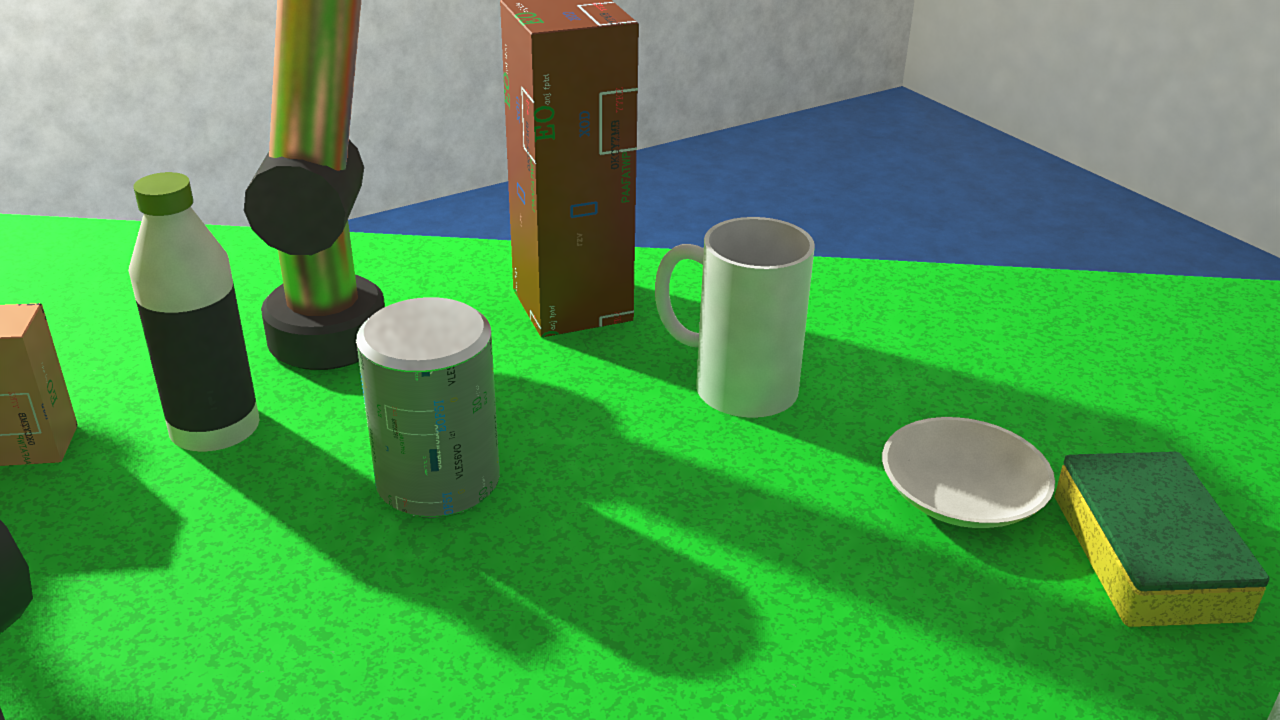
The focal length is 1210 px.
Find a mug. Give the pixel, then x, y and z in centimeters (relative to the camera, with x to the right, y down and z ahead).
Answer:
(746,313), at (6.6, -2.9, 74.9)

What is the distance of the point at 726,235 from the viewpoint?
78.5cm

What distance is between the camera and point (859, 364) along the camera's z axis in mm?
847

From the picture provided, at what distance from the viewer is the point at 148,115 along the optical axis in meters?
2.695

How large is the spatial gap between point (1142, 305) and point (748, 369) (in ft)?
1.156

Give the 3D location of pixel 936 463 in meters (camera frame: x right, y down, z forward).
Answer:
(0.184, 0.064, 0.747)

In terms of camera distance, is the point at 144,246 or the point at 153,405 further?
the point at 153,405

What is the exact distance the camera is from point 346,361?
826 mm

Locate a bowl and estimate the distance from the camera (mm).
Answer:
(968,472), 741 mm

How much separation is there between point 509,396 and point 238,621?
0.792 ft

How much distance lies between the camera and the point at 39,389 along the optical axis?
27.94 inches

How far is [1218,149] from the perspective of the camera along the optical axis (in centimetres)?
306.7

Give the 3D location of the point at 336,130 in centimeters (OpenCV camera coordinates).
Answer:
(-19.0, -14.4, 75.6)

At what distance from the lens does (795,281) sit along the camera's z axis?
0.743 meters

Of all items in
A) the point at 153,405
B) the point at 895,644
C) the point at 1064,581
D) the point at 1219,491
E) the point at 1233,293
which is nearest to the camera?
the point at 895,644

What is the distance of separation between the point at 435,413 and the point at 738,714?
22.6cm

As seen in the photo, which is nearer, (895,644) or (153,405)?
(895,644)

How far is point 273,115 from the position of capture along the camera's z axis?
754 millimetres

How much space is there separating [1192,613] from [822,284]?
1.279 ft
